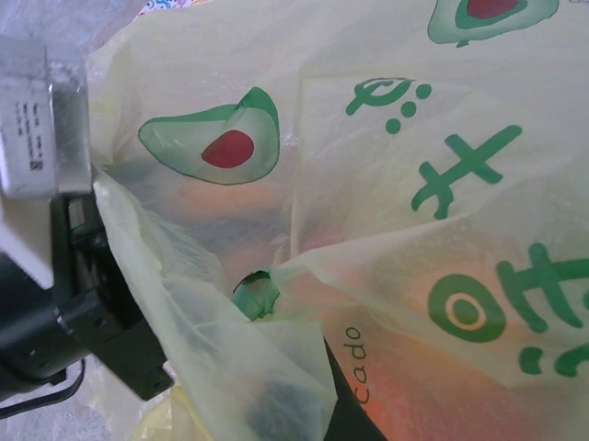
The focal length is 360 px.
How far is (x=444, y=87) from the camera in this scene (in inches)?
9.83

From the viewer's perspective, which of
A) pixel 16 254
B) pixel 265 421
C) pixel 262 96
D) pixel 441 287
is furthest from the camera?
pixel 262 96

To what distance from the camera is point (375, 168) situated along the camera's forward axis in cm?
24.7

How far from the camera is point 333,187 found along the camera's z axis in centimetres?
25.4

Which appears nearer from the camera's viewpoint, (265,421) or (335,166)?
(265,421)

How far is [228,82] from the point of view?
1.002ft

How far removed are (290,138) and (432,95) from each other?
0.350 ft

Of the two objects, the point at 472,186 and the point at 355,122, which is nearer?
the point at 472,186

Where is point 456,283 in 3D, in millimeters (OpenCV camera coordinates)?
(84, 33, 190)

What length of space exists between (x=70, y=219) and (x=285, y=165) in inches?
6.41

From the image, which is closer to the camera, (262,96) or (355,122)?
(355,122)

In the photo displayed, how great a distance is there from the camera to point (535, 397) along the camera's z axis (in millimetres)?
170

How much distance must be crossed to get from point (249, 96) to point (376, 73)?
0.334 feet

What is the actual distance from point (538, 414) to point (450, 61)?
223 millimetres

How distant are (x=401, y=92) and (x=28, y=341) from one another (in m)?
0.255

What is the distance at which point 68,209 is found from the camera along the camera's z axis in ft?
0.463

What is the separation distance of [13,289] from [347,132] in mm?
214

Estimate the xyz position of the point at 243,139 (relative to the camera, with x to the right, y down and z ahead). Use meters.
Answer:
(-0.043, -0.064, 0.281)

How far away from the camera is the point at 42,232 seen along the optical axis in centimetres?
13.0

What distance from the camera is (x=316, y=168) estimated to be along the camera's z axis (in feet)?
0.864

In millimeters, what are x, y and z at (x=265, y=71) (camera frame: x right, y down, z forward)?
(-28, -127, 305)

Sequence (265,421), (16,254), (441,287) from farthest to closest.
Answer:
(441,287) → (16,254) → (265,421)

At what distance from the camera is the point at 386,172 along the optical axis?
0.798 feet
